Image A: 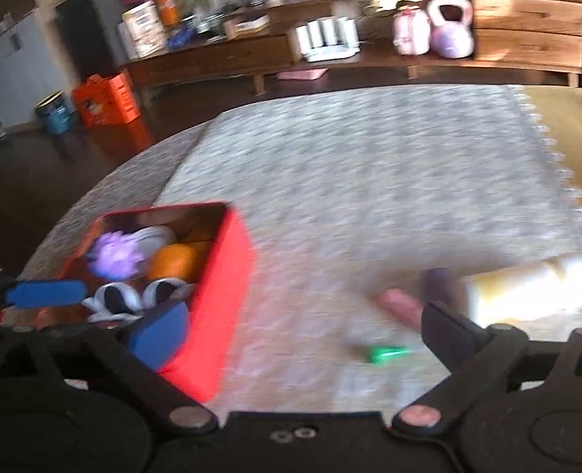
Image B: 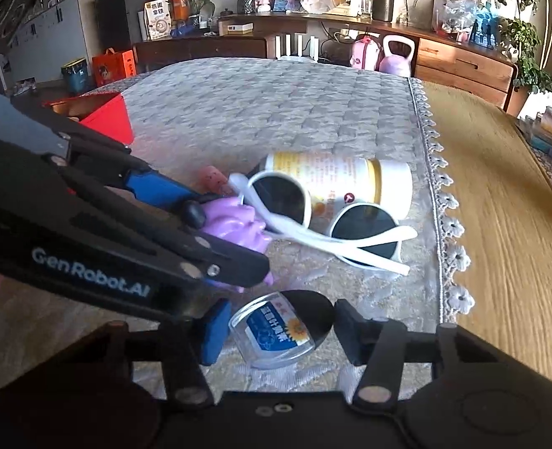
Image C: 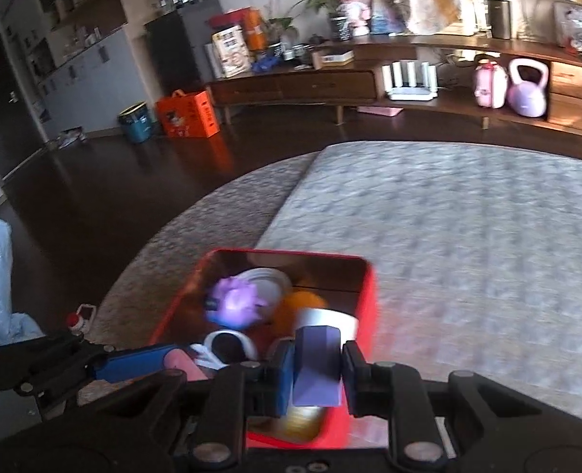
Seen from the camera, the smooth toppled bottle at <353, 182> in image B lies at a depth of 200 millimeters.
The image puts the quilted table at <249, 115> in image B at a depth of 375 millimeters.
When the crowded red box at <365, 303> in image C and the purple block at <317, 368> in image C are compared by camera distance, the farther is the crowded red box.
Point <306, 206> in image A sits 441 millimeters from the camera.
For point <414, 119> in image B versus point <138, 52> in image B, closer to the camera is point <414, 119> in image B.
